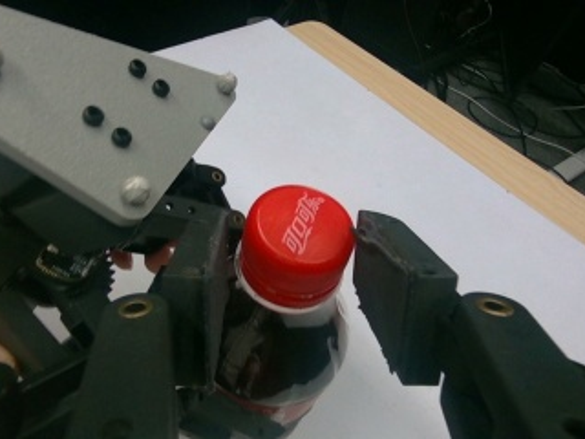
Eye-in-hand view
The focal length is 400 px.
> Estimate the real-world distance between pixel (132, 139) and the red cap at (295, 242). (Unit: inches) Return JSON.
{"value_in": 1.9}
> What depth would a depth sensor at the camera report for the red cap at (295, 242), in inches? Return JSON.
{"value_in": 4.1}
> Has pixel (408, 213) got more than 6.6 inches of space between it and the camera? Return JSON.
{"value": true}
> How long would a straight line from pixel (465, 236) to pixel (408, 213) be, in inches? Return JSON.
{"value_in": 2.1}
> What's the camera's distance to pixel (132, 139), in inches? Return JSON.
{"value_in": 2.8}
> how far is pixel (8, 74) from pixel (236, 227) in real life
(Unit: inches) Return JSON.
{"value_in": 4.6}
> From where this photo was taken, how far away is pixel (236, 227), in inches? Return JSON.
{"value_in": 6.7}
